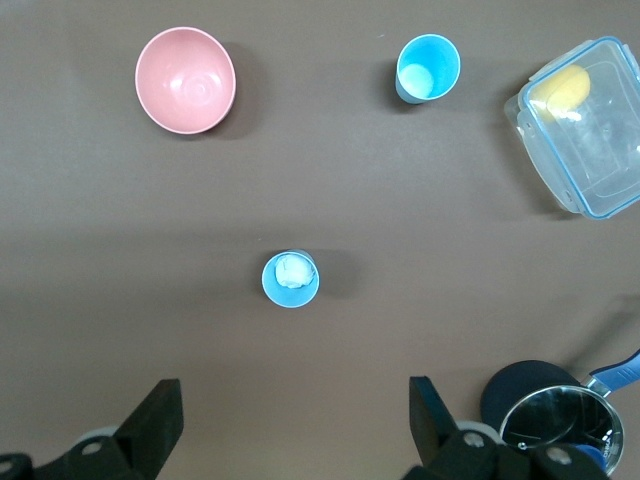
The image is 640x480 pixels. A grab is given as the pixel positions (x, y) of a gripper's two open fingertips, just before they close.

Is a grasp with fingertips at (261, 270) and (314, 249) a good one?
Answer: Yes

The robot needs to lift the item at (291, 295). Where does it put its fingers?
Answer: [[266, 260], [320, 284]]

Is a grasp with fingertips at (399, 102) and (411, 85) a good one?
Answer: Yes

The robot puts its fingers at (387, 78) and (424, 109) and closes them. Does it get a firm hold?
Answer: Yes

